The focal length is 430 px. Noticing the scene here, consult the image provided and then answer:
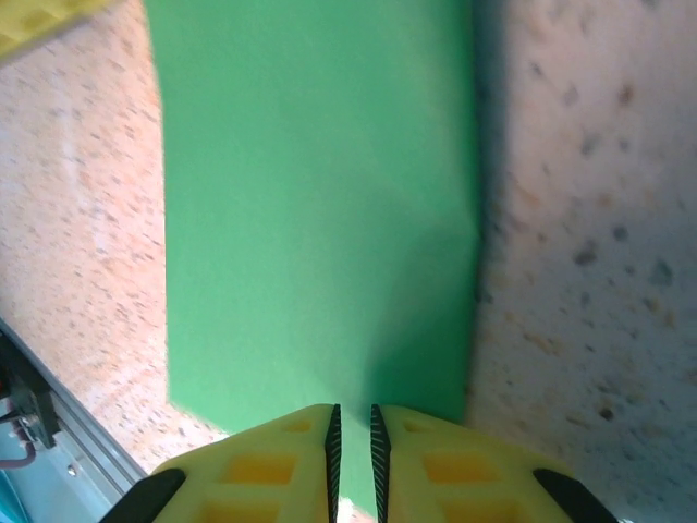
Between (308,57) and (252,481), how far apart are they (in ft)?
0.255

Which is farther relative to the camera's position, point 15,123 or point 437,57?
point 15,123

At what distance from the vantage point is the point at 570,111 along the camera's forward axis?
60mm

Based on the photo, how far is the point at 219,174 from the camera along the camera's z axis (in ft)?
0.368

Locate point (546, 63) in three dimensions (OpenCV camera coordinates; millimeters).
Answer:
(28, -29, 60)

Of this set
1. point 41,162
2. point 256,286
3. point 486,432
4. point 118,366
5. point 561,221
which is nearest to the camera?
point 561,221

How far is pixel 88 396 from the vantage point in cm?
25.6

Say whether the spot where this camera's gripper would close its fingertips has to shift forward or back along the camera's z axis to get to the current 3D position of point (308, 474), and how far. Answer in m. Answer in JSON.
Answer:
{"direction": "back", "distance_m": 0.032}

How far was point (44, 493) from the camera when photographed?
0.462 metres

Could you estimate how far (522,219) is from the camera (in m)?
0.069

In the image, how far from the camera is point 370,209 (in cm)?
8.6

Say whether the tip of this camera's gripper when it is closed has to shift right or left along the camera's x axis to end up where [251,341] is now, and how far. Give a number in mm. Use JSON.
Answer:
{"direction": "left", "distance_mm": 31}

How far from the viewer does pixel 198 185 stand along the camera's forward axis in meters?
0.120

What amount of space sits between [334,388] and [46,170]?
167mm

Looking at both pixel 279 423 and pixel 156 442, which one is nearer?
pixel 279 423

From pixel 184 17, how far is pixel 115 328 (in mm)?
143

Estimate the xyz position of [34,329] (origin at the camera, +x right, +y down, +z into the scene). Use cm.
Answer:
(-21.3, 4.3, 28.4)

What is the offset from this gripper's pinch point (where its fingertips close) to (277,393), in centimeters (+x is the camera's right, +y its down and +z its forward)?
(-2.3, 0.4, 3.5)

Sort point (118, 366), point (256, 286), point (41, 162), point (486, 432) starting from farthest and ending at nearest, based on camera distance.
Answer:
point (118, 366), point (41, 162), point (256, 286), point (486, 432)

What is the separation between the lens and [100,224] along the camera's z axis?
0.168 m

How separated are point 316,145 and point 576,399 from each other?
69 mm

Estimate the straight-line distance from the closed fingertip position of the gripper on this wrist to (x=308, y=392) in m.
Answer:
0.027

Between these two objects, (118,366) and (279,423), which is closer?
(279,423)

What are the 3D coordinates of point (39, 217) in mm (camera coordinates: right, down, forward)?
(-154, -24, 209)

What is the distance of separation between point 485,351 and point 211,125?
0.277 feet

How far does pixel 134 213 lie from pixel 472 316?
0.400 feet

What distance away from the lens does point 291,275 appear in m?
0.107
